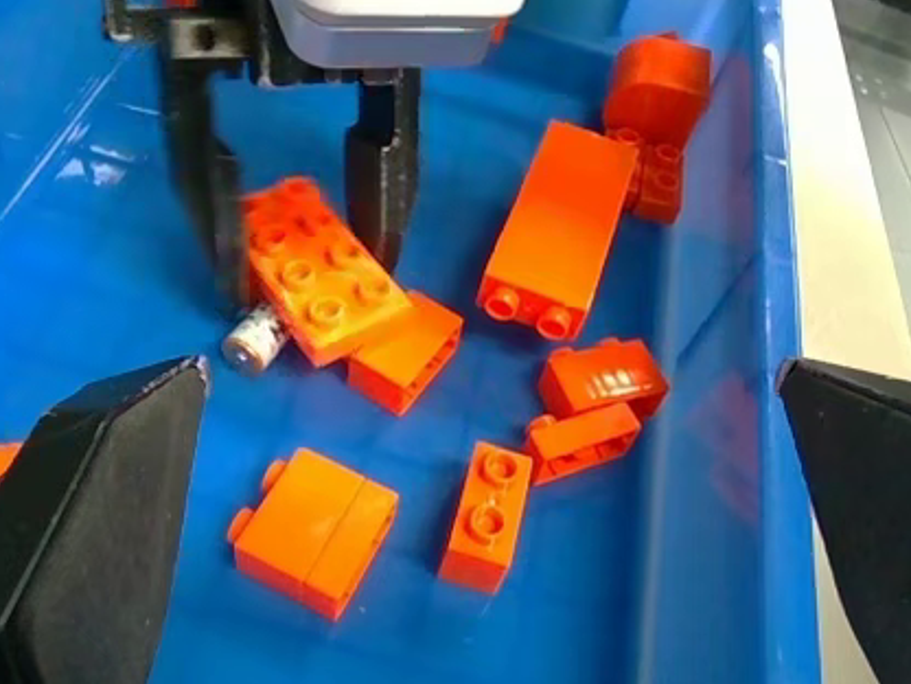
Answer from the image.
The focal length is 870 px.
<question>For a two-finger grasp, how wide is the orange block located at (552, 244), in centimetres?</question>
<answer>The width across the orange block located at (552, 244) works out to 2.9 centimetres.</answer>
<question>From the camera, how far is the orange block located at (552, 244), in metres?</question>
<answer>The depth of the orange block located at (552, 244) is 0.241 metres.</answer>
